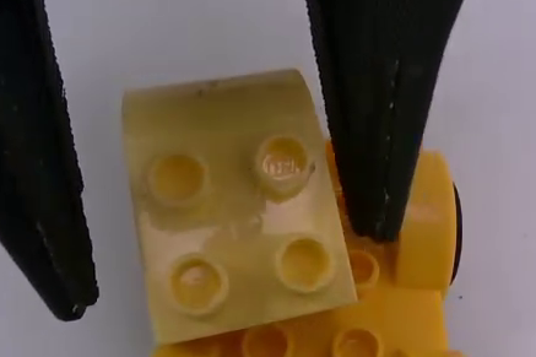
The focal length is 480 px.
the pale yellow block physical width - 3.2 centimetres.
